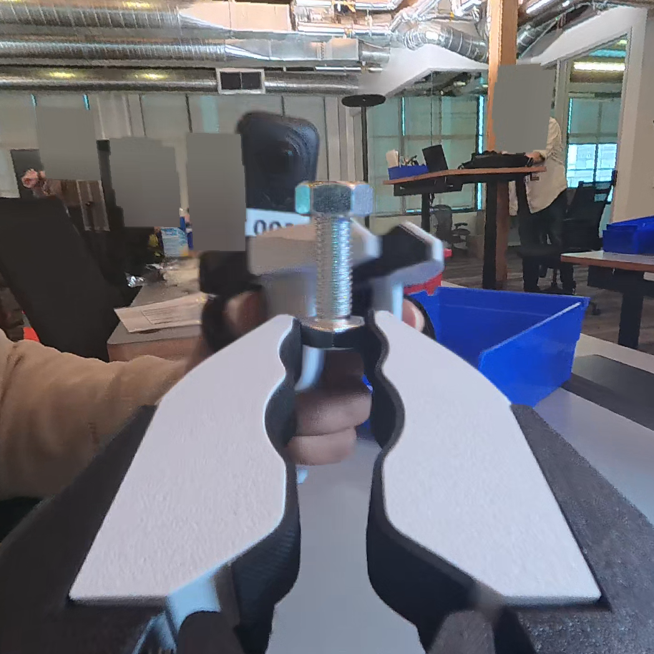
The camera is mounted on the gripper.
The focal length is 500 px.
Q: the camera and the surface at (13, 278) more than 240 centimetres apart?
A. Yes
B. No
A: B
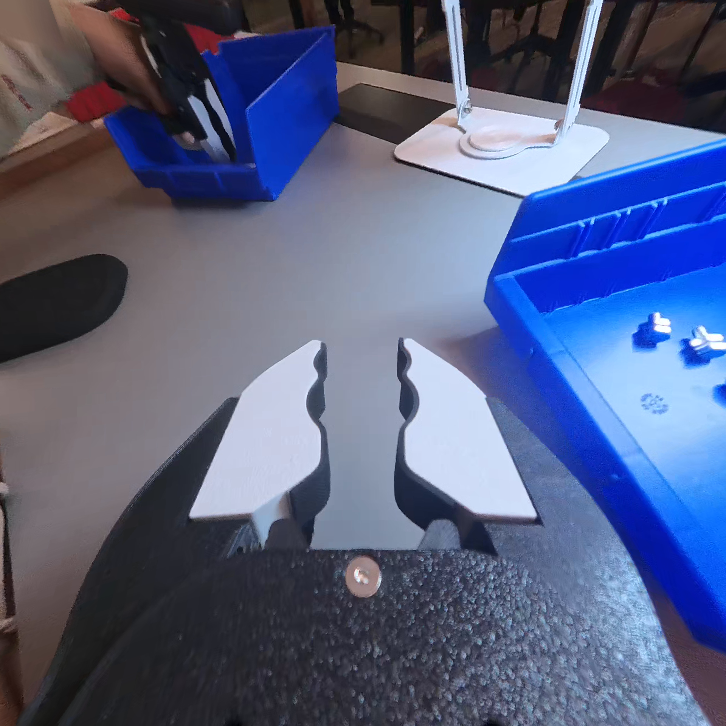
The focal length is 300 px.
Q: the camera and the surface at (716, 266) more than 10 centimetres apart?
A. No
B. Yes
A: B
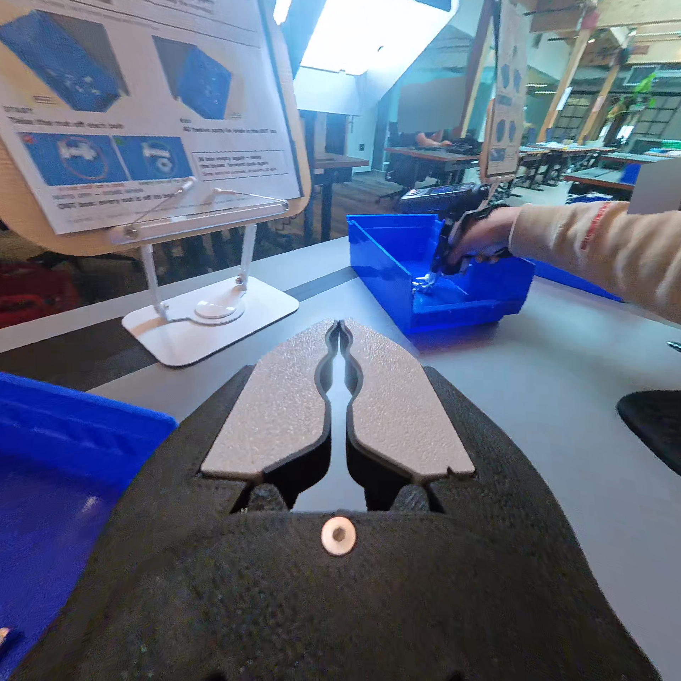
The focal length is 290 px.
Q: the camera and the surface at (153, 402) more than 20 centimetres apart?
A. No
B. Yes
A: B
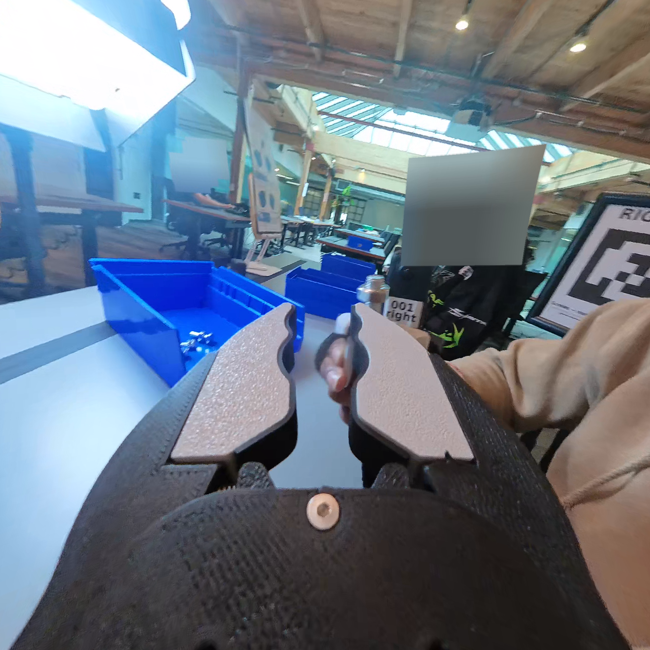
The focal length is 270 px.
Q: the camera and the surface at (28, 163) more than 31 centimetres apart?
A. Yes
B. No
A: A
